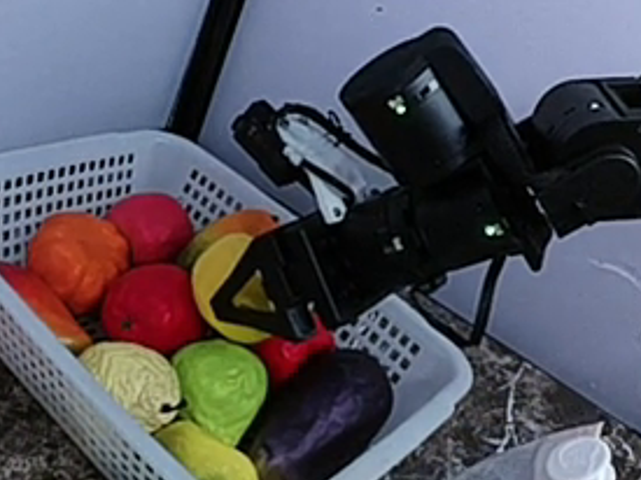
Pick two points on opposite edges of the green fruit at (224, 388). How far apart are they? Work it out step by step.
Physical size ~ 6.5 cm
Edge pixels: (176, 357), (258, 411)
Size in pixels = sqrt((258 - 176)**2 + (411 - 357)**2) = 98 px
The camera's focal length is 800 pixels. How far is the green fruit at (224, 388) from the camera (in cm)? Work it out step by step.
Distance from the camera = focal length * physical size / size in pixels = 800 * 6.5 / 98 = 53.1 cm
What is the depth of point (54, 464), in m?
0.500
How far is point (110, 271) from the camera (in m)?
0.593
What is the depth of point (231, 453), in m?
0.459
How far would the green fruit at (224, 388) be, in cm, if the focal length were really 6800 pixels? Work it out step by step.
Distance from the camera = focal length * physical size / size in pixels = 6800 * 6.5 / 98 = 451.0 cm
